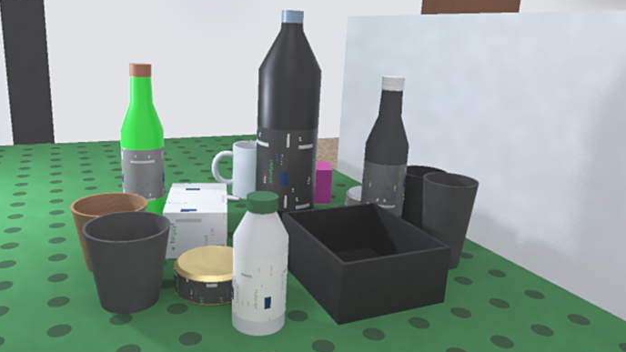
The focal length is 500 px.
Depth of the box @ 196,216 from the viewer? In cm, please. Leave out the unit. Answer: 61.3
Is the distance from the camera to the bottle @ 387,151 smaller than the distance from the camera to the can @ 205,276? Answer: No
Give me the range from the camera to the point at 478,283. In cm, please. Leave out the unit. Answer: 61.5
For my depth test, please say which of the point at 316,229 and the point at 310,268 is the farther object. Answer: point at 316,229
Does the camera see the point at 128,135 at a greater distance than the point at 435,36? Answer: No
